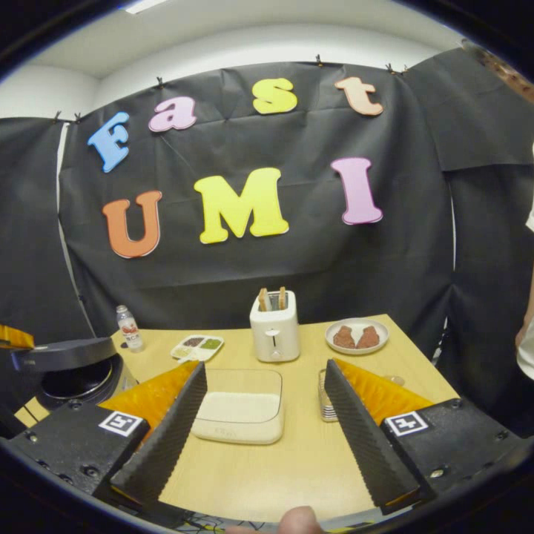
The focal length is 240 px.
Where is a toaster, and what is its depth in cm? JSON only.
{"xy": [276, 321], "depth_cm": 59.2}
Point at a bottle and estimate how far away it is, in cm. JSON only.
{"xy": [124, 316], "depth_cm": 69.0}
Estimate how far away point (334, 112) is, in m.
0.81
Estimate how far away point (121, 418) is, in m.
0.06
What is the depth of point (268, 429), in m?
0.32
